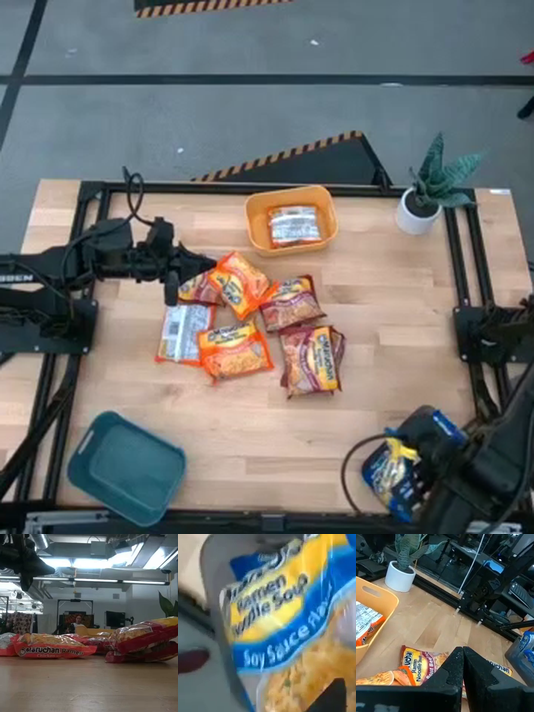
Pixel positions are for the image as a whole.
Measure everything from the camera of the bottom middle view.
Q1. What's the depth of the blue-yellow soy sauce packet @ x=309, y=628 in this frame? Answer in inches. Round it.
A1. 5

Q2. Depth to the surface at x=328, y=628, please. Answer in inches. Round it.
A2. 5

Q3. How distant is the surface at x=299, y=547 from the surface at x=306, y=662? Answer in inches. Round it.
A3. 2

